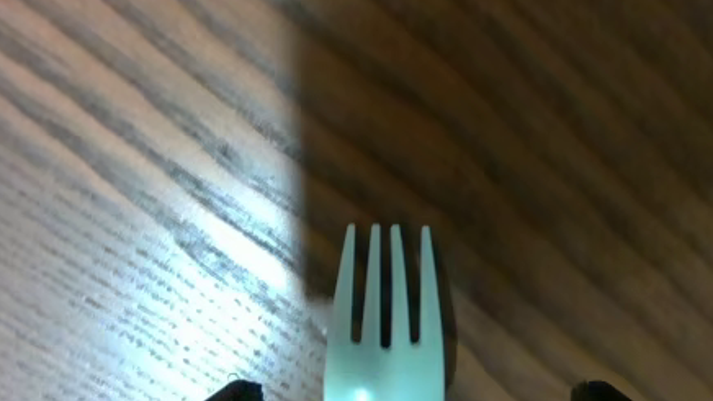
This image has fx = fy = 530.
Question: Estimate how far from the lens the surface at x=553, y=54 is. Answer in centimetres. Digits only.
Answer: 10.0

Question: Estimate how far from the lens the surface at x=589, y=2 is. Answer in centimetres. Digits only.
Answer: 9.7

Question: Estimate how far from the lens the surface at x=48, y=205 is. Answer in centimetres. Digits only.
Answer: 11.6

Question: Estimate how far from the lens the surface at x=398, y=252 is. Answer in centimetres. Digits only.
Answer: 11.1

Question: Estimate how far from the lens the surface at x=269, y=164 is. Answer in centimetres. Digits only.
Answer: 11.0

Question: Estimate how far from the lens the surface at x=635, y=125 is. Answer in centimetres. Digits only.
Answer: 10.2

